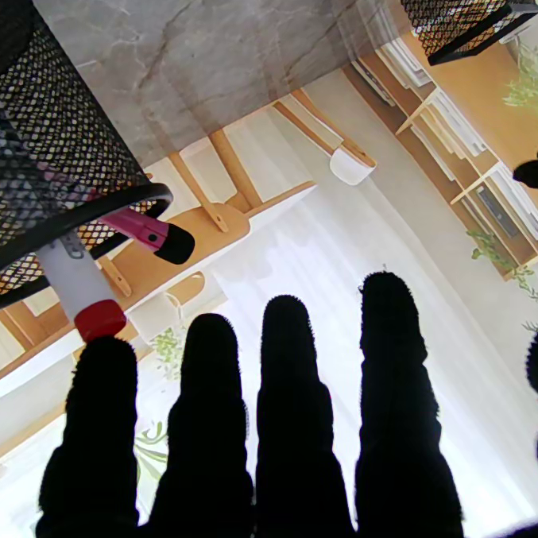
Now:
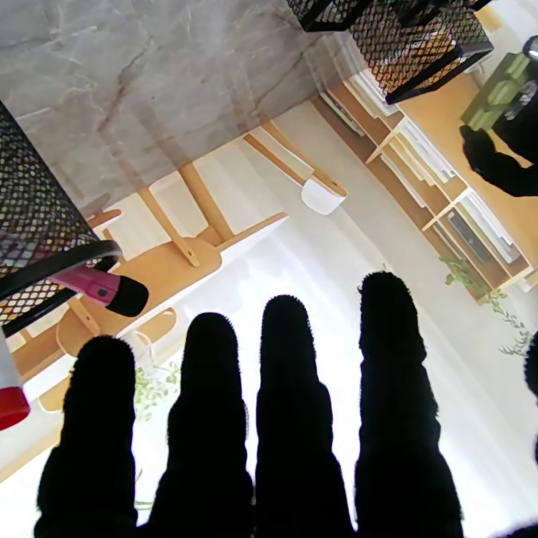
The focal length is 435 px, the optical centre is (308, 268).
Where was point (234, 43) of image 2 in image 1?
[275, 1]
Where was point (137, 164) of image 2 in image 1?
[170, 127]
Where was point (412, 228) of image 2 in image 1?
[440, 201]
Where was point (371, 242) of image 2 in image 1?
[398, 215]
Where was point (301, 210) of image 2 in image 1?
[329, 179]
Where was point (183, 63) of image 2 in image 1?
[224, 20]
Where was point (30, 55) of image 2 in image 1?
[84, 2]
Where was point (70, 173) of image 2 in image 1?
hidden
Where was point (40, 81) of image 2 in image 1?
[90, 31]
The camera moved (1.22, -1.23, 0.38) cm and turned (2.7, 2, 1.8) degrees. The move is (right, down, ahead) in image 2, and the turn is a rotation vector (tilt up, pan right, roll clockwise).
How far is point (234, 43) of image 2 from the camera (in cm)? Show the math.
Same point in image 1: (275, 1)
Lens distortion: small
Without the rotation = (275, 1) rotated by (-2.7, -2, -1.8) degrees = (253, 29)
Disparity in x = 253 - 234 = 19 px
Pixels from centre = 253 - 308 = -55 px
Depth = (focal length * move right - pixels from centre * move ahead) / disparity = (435 * 1.22 - (-55) * 0.38) / 19 = (530.7 - (-20.9)) / 19 = 551.6 / 19 = 29.0 cm
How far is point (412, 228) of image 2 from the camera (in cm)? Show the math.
Same point in image 1: (440, 201)
Lens distortion: small
Without the rotation = (440, 201) rotated by (-2.7, -2, -1.8) degrees = (421, 219)
Disparity in x = 421 - 412 = 9 px, too small to triangulate
Depth ≈ 53.7 cm
